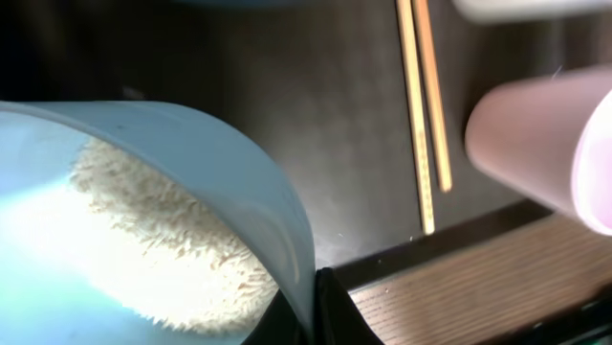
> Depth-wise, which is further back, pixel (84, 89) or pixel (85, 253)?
pixel (84, 89)
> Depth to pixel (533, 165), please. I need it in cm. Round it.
15cm
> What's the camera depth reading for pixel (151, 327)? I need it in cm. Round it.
13cm
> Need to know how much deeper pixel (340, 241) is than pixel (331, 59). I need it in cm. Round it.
3cm
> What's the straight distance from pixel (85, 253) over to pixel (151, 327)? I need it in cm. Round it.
4cm
